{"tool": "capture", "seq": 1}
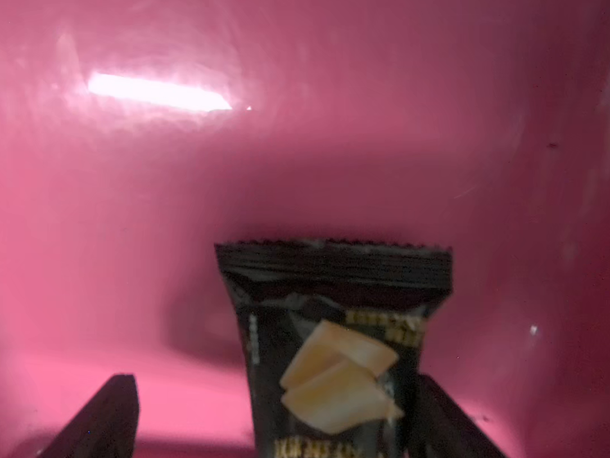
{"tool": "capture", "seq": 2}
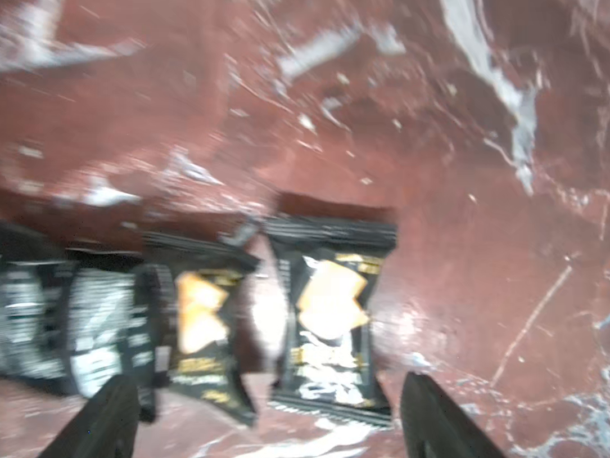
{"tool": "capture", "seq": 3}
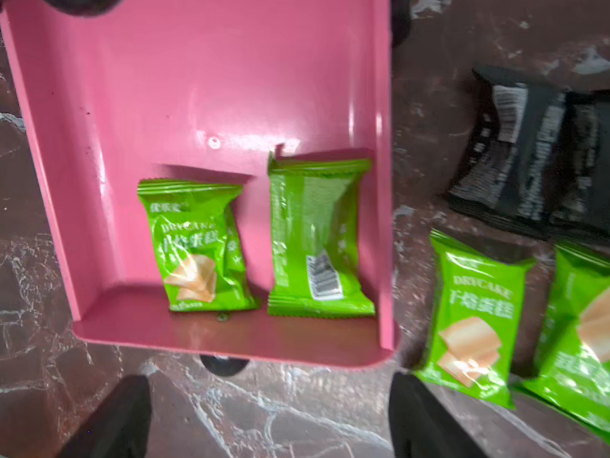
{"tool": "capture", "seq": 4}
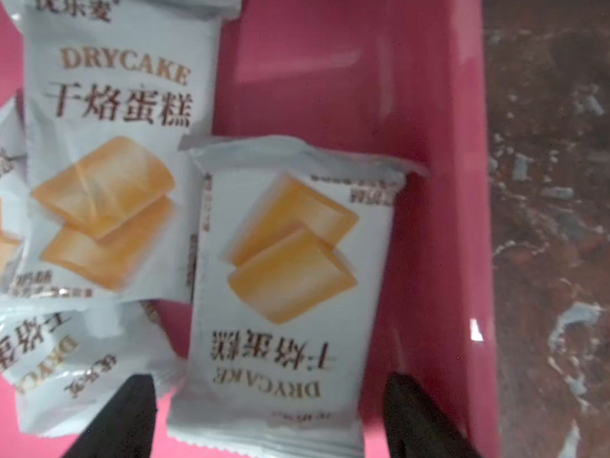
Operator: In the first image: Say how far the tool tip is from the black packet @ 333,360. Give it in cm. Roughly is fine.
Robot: 2
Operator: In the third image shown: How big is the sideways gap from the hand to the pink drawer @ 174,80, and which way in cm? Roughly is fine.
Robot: 5 to the left
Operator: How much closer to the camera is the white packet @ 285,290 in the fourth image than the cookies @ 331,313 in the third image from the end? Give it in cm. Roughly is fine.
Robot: 7
